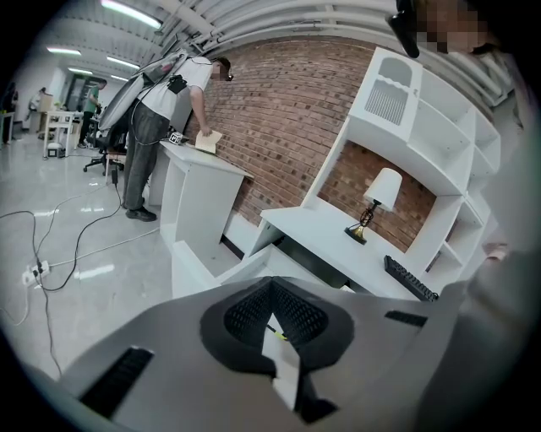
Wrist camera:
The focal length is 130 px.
In the depth comparison of the brick wall near (279,110) and the surface at (166,266), the closer one is the surface at (166,266).
The z-distance from the camera to the white cabinet near (190,202) is 28.1 inches.
The range from the camera to the surface at (158,232) is 36.2 inches.
The z-distance from the camera to the surface at (241,132) is 42.9 inches.
The depth at the surface at (293,317) is 3.0 inches.
